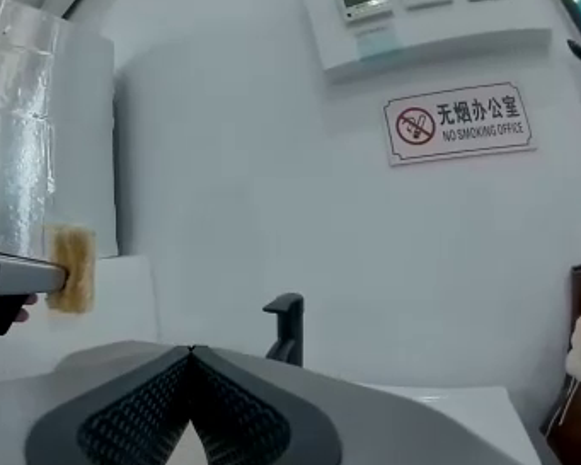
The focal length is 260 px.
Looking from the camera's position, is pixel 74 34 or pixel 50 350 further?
pixel 74 34

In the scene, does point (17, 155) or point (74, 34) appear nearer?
point (17, 155)

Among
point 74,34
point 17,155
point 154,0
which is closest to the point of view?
point 17,155

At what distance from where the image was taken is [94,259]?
0.18 m

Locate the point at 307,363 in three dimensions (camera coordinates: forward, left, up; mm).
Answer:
(473, -42, -243)

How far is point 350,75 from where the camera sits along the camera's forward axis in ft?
1.43

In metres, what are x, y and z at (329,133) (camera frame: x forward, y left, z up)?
(0.463, -0.076, 0.174)

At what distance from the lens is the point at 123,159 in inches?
23.97

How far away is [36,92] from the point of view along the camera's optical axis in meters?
0.33

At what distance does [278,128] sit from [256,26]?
25.9 centimetres

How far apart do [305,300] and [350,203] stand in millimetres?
187

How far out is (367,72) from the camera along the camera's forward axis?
1.413 feet

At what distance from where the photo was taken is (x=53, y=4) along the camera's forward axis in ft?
2.30

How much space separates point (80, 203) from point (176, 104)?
34.3 cm

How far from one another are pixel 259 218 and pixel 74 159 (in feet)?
1.49

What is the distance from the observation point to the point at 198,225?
54.1 cm

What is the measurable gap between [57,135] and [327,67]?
1.908ft

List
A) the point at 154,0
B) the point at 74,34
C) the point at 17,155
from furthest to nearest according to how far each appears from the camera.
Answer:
the point at 154,0 > the point at 74,34 > the point at 17,155

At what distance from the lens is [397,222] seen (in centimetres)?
43.3

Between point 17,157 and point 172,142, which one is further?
point 172,142

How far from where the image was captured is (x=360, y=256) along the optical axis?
1.483ft

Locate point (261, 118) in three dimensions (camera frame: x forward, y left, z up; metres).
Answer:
(0.496, 0.048, 0.229)

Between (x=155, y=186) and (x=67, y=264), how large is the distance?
0.46 meters
